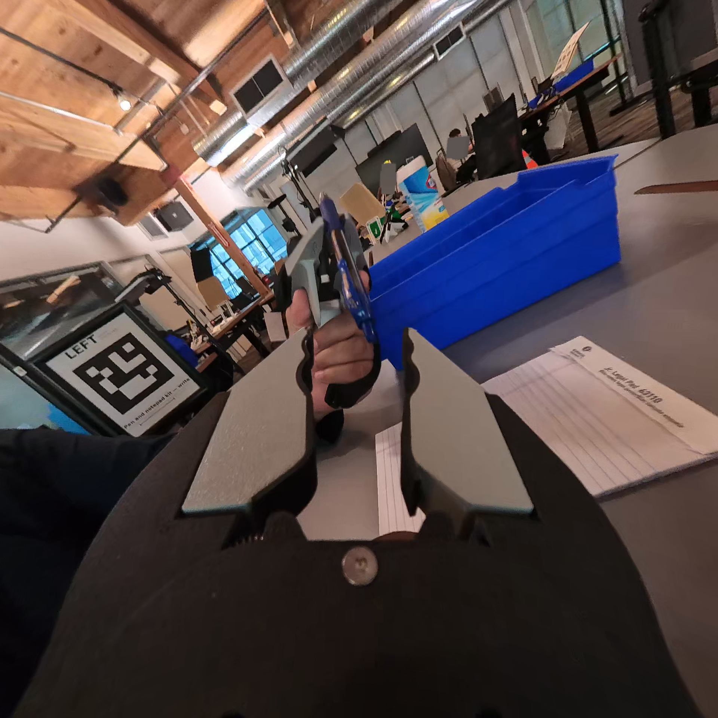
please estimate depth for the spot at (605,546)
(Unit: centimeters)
5.6 centimeters.

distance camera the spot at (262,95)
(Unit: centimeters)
360.8 centimeters.

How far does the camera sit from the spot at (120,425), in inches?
30.2 inches.

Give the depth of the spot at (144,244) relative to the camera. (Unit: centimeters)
488.3 centimeters.

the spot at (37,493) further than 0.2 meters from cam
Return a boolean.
True

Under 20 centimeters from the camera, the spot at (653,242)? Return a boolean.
False

